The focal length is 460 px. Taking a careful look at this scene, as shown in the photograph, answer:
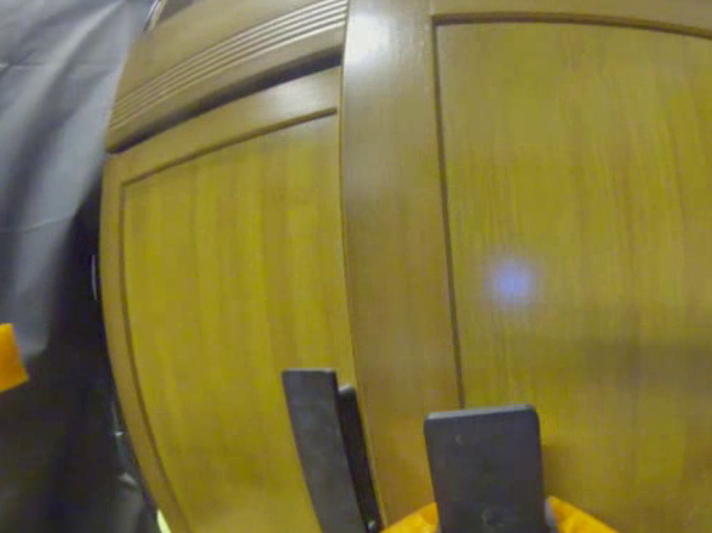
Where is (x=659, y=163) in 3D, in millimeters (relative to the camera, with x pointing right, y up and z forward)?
(89, 40, 112)

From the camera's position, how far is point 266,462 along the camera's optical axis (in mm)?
186

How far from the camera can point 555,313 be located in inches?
4.83

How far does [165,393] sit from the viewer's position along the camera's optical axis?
0.706 feet

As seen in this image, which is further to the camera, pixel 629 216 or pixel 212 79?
pixel 212 79

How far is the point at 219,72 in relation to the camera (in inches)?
7.62

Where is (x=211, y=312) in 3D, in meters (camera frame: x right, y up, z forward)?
(-0.066, -0.021, 0.196)

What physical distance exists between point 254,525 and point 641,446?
7.49 inches

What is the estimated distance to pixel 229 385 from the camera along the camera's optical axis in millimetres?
193

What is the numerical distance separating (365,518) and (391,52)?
182mm

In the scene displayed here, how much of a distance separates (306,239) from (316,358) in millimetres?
51

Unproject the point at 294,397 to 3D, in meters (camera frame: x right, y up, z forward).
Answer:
(-0.022, -0.048, 0.145)

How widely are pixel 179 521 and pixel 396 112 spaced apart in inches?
11.14

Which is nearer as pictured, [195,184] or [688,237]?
[688,237]

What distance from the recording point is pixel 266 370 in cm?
18.2

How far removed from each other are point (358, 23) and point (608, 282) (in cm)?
13.7

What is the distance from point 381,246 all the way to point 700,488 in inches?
5.69

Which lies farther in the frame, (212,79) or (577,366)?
(212,79)

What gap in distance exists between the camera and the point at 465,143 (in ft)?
0.440

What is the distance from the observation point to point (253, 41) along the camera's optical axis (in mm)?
186

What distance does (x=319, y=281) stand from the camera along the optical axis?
16.9 cm
